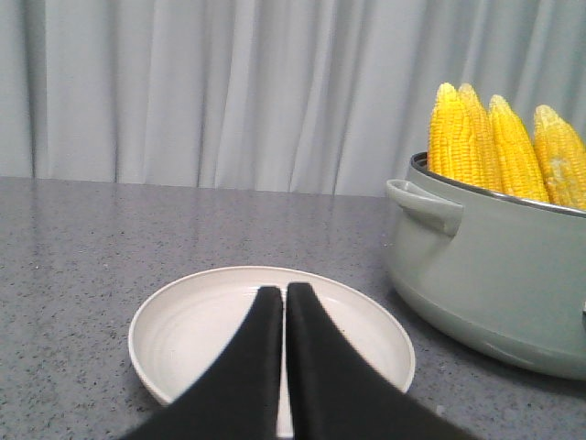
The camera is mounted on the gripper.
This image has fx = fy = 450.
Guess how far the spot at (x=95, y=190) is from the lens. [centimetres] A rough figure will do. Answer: Looks like 69 cm.
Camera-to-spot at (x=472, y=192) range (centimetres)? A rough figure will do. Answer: Maybe 34 cm.
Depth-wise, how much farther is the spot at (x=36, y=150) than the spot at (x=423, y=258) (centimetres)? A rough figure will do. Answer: Just about 33 cm.
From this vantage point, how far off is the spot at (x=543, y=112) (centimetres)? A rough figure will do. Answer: About 49 cm.
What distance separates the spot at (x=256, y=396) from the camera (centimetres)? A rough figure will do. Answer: Close to 7 cm.
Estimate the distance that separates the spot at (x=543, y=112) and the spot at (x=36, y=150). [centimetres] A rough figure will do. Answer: Just about 69 cm.
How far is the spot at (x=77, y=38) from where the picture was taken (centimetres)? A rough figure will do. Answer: Roughly 66 cm.
